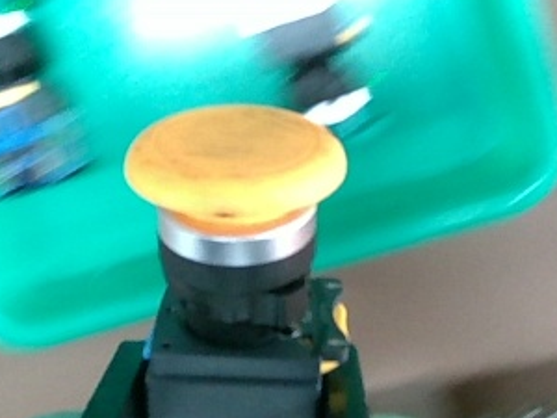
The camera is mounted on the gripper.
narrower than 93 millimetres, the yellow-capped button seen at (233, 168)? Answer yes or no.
yes
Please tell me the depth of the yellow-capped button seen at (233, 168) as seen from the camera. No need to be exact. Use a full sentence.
Measured from the camera, the yellow-capped button seen at (233, 168) is 130 millimetres away.
